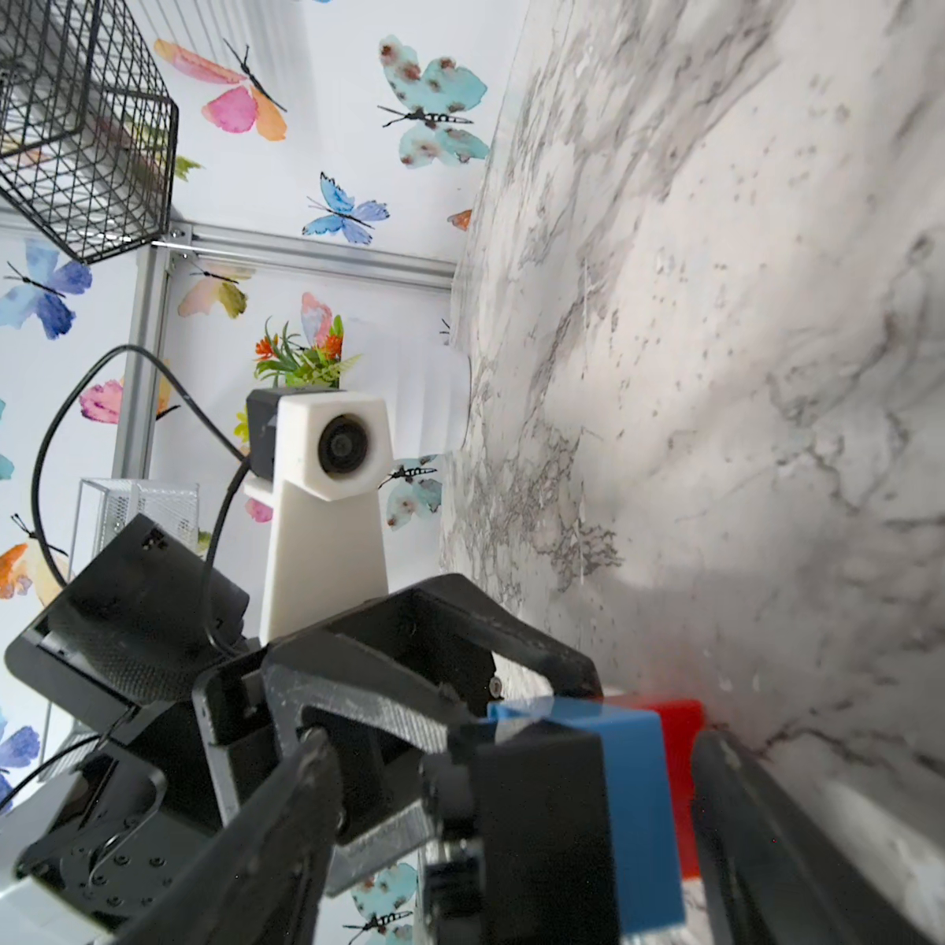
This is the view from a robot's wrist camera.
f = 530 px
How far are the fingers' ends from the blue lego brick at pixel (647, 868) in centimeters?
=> 2.7
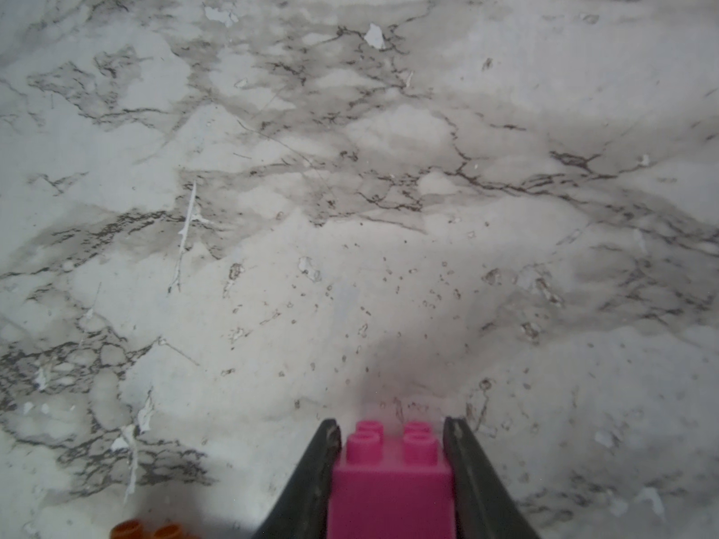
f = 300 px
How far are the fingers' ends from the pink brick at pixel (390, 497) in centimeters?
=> 1.7
